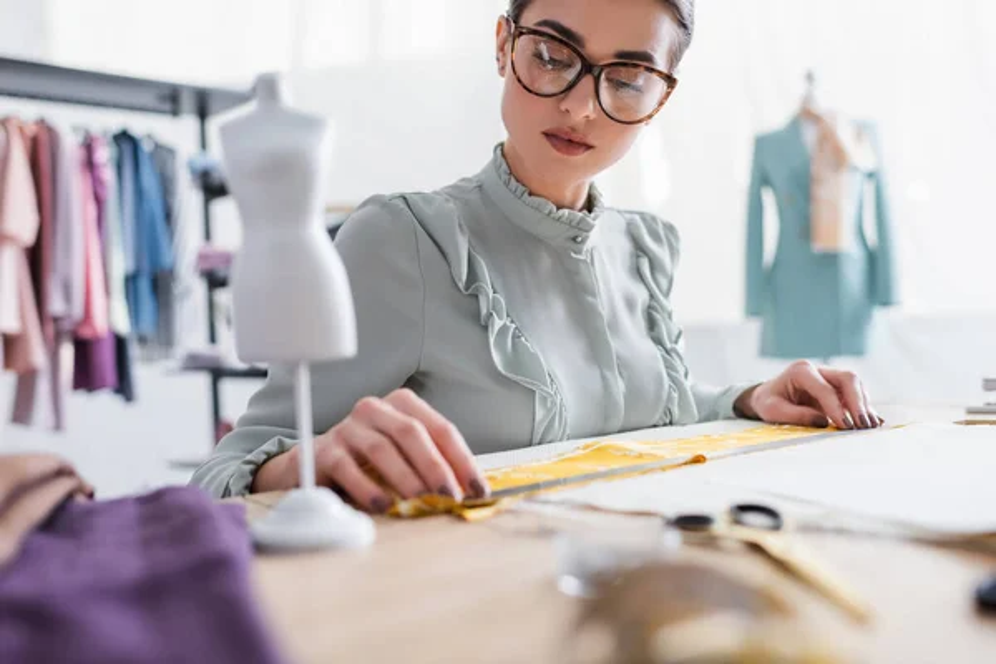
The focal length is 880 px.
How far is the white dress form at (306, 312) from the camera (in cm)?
51.6
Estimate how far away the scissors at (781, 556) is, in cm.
51.6
